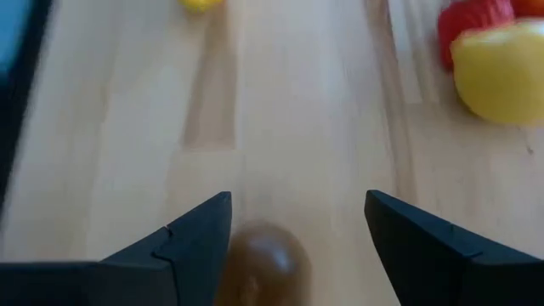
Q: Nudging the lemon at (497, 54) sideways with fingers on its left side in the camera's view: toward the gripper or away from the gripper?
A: away from the gripper
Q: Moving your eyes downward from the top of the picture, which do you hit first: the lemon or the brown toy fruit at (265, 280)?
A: the lemon
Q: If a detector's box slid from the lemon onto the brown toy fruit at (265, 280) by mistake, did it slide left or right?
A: left
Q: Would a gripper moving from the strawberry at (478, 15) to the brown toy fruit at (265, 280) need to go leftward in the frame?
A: yes
